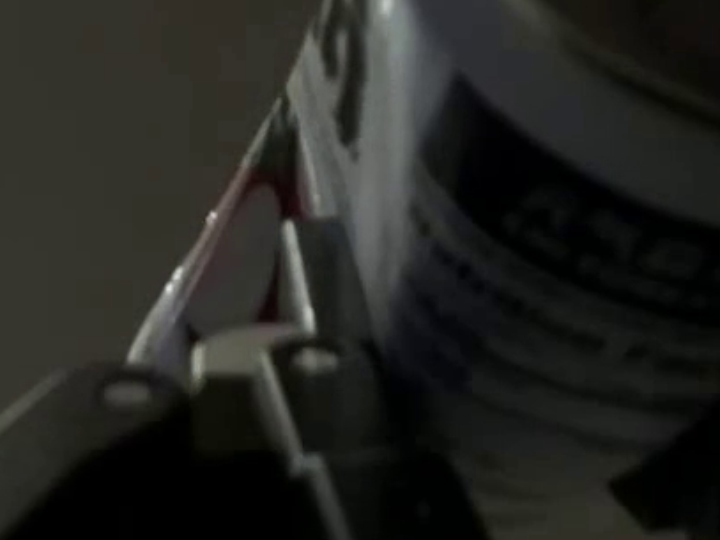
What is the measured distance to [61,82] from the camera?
129.5 centimetres

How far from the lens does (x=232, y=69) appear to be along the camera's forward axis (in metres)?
1.345

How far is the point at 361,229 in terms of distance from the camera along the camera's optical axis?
0.135 m

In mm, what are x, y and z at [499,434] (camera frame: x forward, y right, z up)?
(128, 13, -15)

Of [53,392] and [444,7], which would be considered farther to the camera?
[53,392]

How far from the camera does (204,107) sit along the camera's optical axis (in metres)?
1.338

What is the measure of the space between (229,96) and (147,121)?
0.296 ft

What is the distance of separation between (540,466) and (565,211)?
1.48 inches

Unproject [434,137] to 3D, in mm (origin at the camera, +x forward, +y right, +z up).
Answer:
(106, 6, 11)

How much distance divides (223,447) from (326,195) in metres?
0.043

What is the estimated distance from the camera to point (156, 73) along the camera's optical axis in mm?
1323

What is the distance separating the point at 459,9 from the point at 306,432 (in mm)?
41

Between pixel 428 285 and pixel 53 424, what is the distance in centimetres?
3.5

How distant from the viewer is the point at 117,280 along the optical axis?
131.4 cm

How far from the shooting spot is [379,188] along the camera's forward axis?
122 mm

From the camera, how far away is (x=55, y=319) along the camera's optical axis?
1.296 meters

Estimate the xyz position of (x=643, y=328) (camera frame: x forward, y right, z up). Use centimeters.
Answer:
(11.1, 2.3, -0.5)

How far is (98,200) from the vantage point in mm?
1306

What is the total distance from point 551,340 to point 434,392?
0.017 metres
